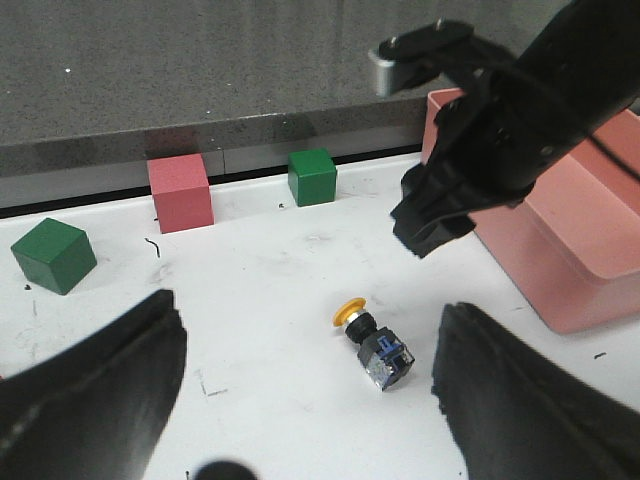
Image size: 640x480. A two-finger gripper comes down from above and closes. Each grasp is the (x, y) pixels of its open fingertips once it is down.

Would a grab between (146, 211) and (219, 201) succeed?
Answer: Yes

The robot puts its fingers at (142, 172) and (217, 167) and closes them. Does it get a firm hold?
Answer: No

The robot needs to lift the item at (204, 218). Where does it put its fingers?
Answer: [[144, 200], [217, 188]]

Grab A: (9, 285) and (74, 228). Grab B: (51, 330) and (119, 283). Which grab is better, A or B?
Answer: A

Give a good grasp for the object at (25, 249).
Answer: [[14, 264], [100, 257]]

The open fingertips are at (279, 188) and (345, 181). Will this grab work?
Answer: Yes

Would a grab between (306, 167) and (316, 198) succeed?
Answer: No

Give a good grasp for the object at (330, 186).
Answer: [[277, 182], [344, 181]]

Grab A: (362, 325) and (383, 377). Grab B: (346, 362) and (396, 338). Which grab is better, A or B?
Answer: B

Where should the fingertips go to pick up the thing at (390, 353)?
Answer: [[357, 333], [414, 401]]

